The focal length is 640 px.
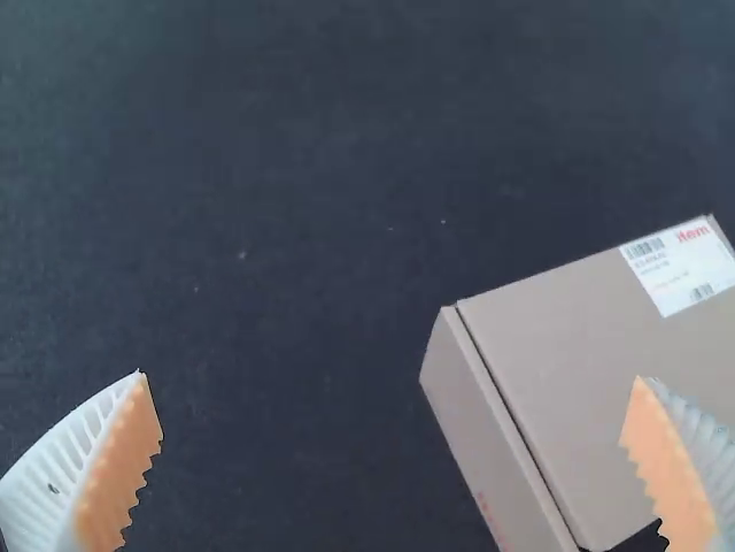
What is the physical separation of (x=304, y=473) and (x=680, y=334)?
205mm

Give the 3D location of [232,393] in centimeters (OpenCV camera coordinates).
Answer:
(-9.0, 5.9, 33.7)

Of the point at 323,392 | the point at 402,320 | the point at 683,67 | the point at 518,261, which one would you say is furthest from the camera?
the point at 683,67

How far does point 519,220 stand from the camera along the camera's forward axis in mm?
417

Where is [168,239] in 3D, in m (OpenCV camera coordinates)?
(-0.145, -0.030, 0.379)

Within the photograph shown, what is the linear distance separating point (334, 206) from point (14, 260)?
229mm

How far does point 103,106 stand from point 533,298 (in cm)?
35.8

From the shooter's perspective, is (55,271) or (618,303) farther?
(55,271)

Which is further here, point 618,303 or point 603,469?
point 618,303

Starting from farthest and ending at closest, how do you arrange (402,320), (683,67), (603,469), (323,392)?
(683,67)
(402,320)
(323,392)
(603,469)

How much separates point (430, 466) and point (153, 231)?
0.225m

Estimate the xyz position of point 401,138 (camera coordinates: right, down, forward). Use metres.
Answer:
(0.004, -0.105, 0.440)

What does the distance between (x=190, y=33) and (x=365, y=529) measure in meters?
0.414

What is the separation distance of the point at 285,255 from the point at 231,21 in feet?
0.810

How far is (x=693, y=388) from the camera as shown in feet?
0.864

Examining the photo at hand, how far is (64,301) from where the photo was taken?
0.350 metres

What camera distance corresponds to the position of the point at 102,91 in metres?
0.437

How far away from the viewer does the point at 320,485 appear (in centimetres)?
31.8

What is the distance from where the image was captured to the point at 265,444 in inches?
12.81

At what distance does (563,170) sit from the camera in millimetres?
444

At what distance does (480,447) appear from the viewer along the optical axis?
0.941 ft

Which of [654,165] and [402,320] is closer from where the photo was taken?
[402,320]

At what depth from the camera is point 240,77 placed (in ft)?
1.490
